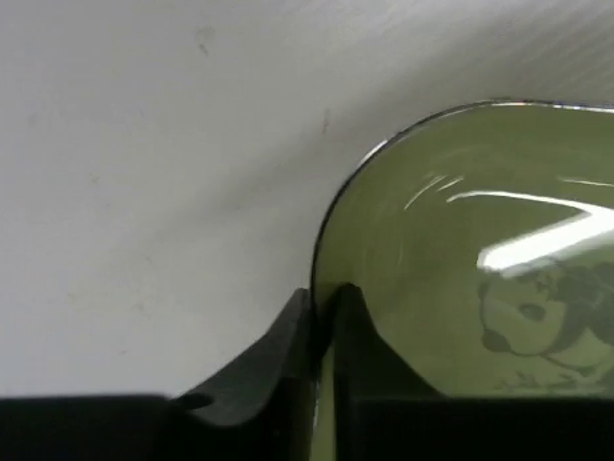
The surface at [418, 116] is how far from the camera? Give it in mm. about 145 mm
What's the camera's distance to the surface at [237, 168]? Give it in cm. about 16.7 cm
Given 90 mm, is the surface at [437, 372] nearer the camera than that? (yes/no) no
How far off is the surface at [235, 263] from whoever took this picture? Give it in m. about 0.180 m
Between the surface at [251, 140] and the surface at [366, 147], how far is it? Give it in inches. about 1.4 in
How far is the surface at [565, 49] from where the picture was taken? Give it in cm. about 12.9 cm
